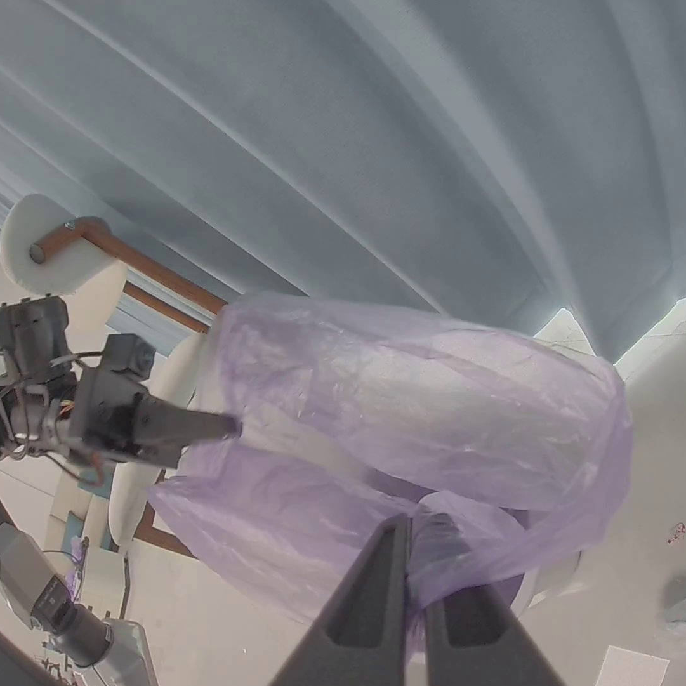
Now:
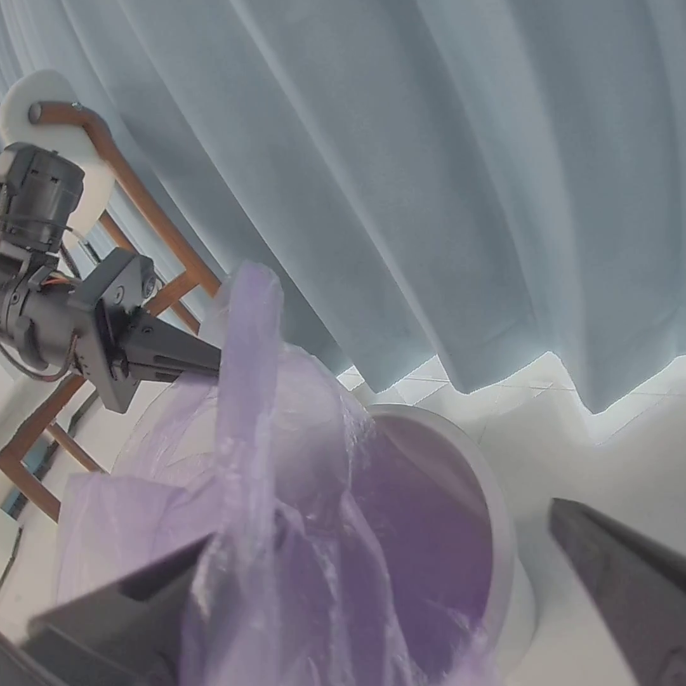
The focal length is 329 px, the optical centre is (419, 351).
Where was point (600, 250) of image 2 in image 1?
[590, 245]
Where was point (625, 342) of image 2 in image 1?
[626, 305]
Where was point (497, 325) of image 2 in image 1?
[511, 301]
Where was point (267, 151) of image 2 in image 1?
[261, 201]
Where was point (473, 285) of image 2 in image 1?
[483, 275]
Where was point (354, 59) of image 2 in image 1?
[319, 113]
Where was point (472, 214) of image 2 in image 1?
[468, 219]
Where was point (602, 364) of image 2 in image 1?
[608, 327]
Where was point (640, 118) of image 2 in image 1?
[612, 122]
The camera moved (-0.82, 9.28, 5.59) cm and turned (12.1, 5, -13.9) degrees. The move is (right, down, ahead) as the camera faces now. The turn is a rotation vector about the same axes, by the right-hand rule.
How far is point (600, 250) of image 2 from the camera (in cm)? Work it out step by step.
Match in image 1: (590, 245)
Lens distortion: too large to triangulate
Estimated depth: about 27.1 cm
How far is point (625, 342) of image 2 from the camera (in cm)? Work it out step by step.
Match in image 1: (626, 305)
Lens distortion: too large to triangulate
Estimated depth: about 33.4 cm
